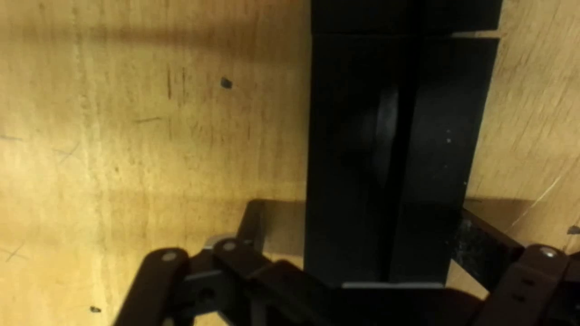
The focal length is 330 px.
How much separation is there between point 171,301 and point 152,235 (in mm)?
83

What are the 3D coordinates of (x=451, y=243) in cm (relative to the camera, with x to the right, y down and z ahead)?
(6.9, 3.4, 14.3)

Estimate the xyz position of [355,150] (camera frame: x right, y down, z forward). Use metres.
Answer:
(0.025, -0.006, 0.130)

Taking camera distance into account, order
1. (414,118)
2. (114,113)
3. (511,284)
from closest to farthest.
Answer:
(511,284)
(414,118)
(114,113)

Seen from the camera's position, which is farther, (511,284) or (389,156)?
(389,156)

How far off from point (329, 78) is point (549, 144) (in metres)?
0.100

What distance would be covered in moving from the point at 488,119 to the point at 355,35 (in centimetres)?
6.9

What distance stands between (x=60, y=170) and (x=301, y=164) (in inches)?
4.39

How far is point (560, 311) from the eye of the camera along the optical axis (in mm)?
113

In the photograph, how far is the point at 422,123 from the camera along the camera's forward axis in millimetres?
124

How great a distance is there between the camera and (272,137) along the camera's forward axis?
0.474 feet

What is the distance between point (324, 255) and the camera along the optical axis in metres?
0.146

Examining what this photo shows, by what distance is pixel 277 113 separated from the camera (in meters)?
0.141

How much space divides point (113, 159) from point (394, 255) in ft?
0.435

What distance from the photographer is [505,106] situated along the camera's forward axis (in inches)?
5.35

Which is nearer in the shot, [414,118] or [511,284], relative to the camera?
[511,284]

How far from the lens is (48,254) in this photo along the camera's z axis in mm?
170

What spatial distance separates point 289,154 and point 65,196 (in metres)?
0.109

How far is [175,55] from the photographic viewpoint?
0.442 ft

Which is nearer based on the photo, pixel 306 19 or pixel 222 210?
pixel 306 19

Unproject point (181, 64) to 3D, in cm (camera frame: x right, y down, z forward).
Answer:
(-4.5, -4.1, 13.6)

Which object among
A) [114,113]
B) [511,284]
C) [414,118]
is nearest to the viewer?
[511,284]

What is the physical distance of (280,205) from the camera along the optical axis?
0.155 m
